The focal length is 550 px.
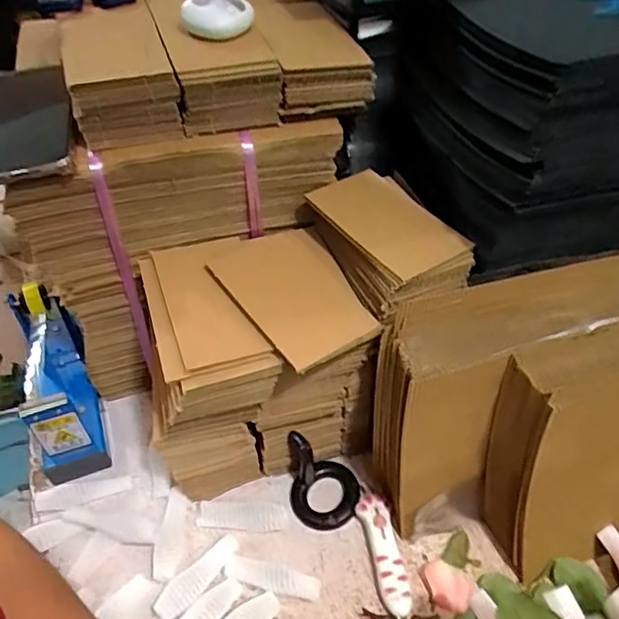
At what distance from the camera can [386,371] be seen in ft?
1.515

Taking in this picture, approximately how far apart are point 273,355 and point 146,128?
20.8 centimetres

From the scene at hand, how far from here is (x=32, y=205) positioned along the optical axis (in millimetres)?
442

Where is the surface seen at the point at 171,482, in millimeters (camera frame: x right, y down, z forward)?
(-140, 177, 563)

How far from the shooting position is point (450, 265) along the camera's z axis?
46.1 centimetres

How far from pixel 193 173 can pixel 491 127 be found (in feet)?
0.797

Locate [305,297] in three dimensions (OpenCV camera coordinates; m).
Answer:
(-0.004, -0.011, 0.523)

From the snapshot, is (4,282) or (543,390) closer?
(543,390)

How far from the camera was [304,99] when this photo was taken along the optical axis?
1.524ft

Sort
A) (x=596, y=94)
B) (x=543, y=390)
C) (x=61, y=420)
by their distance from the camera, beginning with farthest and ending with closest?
(x=61, y=420), (x=543, y=390), (x=596, y=94)

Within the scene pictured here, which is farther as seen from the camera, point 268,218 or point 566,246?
point 268,218

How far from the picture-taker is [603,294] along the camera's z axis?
1.458 feet

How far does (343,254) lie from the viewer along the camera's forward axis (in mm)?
513

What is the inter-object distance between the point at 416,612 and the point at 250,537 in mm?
165

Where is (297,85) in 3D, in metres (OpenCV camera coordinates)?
(-0.010, -0.187, 0.459)

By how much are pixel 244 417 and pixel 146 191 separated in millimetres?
213

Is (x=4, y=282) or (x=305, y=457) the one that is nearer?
(x=305, y=457)

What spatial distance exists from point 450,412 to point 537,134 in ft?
0.725

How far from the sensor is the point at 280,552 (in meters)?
0.524

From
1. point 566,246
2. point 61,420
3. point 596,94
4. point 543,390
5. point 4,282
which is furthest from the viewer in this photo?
point 4,282

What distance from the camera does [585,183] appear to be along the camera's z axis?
397 millimetres

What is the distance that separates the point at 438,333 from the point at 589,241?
172 mm

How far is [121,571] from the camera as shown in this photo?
514 mm
